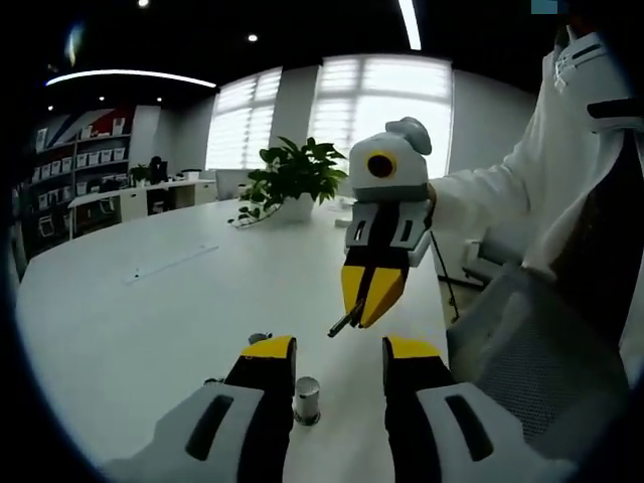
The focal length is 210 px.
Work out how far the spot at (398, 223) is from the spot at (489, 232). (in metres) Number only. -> 2.08
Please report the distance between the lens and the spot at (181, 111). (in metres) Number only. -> 3.51
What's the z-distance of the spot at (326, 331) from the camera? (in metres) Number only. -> 0.29
